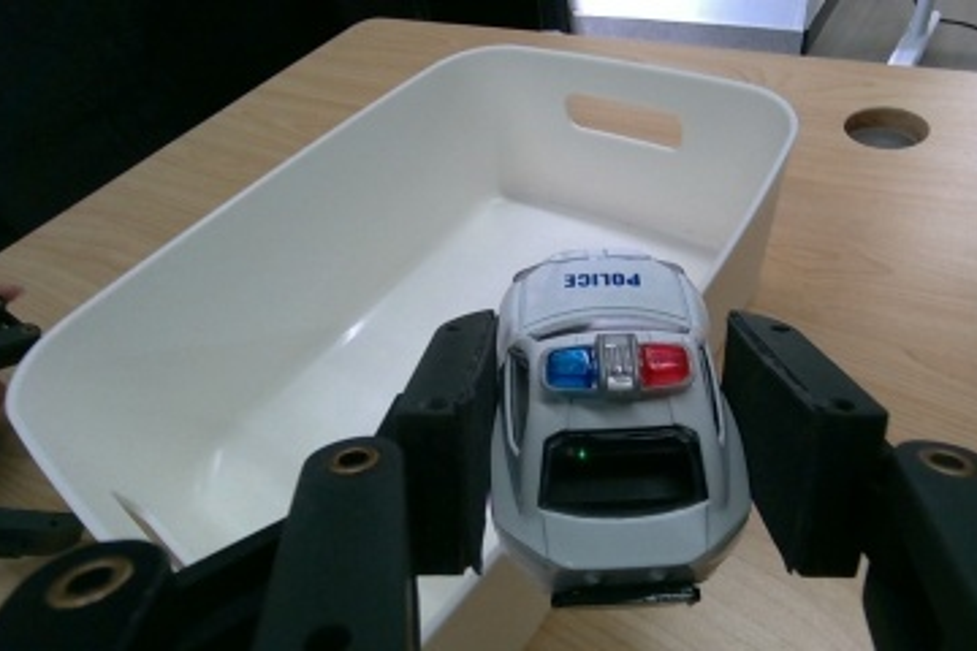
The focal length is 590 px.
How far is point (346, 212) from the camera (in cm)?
30.3
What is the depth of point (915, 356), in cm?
26.3
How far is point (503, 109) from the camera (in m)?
0.343
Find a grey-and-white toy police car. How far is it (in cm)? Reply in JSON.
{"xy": [620, 486], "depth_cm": 7.9}
